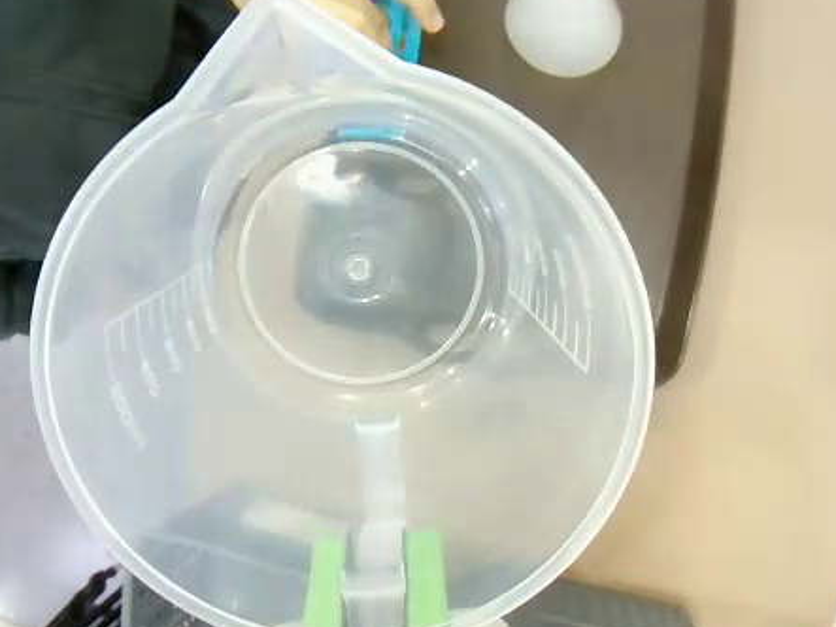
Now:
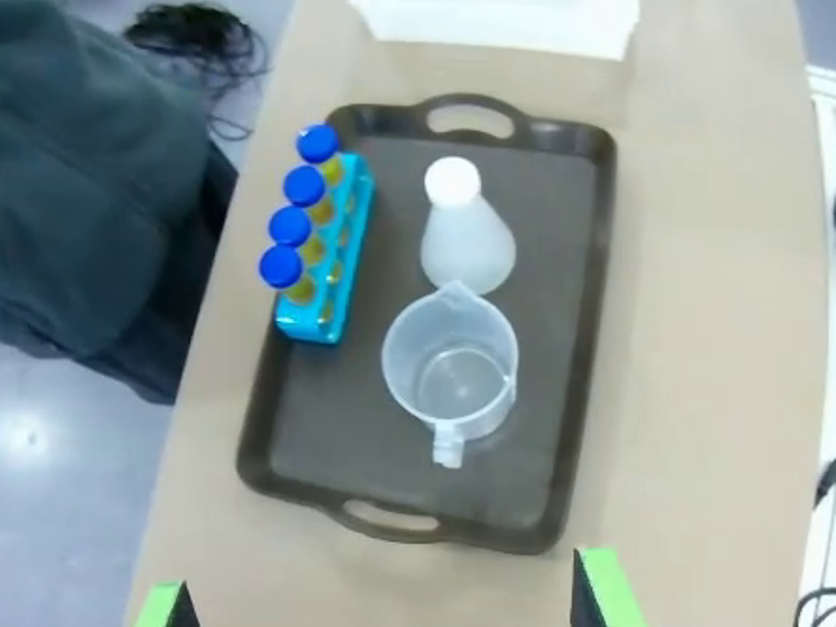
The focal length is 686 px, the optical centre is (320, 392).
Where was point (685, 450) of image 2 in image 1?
[806, 274]
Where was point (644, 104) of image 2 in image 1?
out of view
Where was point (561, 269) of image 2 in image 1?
[671, 47]
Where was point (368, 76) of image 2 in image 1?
out of view
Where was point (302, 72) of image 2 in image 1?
out of view
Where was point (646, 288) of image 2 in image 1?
[768, 79]
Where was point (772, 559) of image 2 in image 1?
out of view
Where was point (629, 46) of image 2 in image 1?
out of view
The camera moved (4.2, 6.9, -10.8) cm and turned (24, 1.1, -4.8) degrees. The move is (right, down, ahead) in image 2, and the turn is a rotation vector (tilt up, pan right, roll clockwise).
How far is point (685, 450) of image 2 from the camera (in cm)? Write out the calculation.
Same point in image 1: (806, 274)
Lens distortion: too large to triangulate
Estimated depth ≈ 51.9 cm
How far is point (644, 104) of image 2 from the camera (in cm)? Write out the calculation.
Same point in image 1: out of view, so can't triangulate
Estimated depth ≈ 58.9 cm
